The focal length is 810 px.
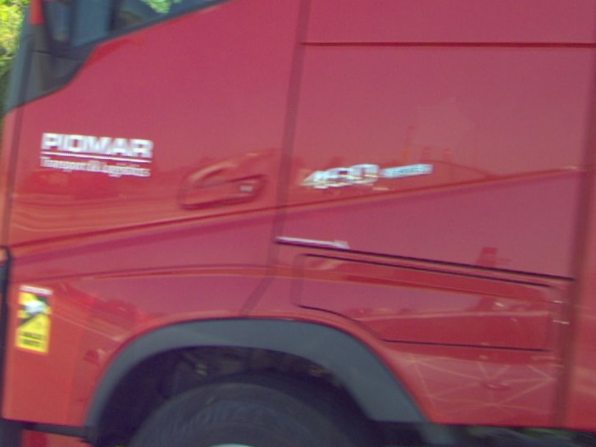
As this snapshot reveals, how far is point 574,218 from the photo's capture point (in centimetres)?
234

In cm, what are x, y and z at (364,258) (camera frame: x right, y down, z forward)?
(19, 10, 253)

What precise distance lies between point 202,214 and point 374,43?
751mm

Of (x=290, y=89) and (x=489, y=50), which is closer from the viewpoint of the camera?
(x=489, y=50)

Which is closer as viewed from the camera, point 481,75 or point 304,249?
point 481,75

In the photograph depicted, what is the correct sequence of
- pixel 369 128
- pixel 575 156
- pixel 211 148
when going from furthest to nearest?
pixel 211 148 → pixel 369 128 → pixel 575 156

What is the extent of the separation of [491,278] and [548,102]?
48cm

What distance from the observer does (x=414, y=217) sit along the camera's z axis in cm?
248

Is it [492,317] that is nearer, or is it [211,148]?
[492,317]

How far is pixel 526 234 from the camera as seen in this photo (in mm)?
2384

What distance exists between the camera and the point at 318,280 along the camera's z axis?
258 centimetres

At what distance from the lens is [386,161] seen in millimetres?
2494

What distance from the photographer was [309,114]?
260 cm

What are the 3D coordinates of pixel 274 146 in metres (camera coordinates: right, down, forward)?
(-0.08, -0.24, 2.64)

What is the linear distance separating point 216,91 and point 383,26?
0.57 metres

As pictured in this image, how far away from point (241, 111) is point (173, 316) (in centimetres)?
69

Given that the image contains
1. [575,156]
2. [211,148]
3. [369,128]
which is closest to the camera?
[575,156]

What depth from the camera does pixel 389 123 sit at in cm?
250

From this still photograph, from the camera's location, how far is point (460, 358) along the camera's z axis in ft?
7.87

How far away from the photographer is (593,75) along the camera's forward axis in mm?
2336

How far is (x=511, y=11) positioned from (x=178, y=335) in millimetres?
1372

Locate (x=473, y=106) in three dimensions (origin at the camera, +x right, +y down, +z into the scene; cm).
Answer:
(47, -32, 242)

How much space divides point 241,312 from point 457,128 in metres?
0.84
